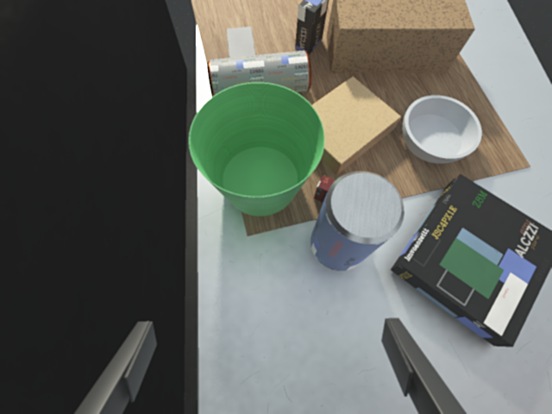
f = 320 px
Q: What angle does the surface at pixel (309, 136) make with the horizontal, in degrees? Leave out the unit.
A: 79
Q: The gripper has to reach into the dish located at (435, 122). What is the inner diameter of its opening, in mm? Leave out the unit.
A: 87
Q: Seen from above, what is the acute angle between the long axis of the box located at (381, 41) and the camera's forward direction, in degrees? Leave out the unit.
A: 87
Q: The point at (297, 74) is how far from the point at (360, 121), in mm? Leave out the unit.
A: 102
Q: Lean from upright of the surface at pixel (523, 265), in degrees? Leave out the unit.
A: 90
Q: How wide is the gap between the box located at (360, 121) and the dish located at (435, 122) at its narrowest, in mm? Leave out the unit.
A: 4
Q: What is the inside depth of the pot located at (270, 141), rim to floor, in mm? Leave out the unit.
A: 94
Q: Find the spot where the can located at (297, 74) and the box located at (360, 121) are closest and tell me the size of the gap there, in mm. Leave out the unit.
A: 25
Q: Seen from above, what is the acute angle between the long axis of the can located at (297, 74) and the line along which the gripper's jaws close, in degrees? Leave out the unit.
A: 7
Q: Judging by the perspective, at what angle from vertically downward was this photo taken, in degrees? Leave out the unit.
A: 22
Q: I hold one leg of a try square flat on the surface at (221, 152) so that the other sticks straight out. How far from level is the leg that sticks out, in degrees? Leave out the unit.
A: 11
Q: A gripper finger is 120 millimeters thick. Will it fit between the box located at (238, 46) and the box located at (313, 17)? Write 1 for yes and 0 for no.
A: 0
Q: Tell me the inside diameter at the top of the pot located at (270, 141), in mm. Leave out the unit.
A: 129
